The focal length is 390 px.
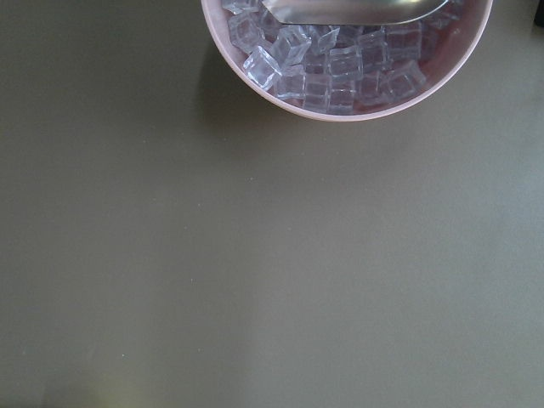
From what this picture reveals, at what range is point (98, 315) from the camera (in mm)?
367

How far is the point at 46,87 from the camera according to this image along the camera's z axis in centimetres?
36.8

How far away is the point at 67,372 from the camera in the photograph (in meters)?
0.37

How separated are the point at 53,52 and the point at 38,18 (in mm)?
35

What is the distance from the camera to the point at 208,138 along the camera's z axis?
1.196 ft

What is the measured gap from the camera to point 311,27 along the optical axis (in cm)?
30.2

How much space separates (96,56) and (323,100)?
219mm

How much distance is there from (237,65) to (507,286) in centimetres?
30.7

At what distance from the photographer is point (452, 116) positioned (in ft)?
1.18

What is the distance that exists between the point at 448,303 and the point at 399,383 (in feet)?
0.28

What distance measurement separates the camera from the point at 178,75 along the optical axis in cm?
36.5

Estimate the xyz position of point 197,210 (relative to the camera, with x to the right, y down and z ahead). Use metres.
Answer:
(-0.070, 0.007, 0.365)

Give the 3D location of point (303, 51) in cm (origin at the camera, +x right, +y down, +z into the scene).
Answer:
(2.3, -11.9, 30.8)

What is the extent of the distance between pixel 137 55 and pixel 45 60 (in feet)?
0.29

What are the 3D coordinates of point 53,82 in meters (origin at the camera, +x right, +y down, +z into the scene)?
(-0.206, -0.112, 0.368)

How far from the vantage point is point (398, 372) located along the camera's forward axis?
1.184ft

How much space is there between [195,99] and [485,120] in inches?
10.52

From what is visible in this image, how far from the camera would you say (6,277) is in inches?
14.52
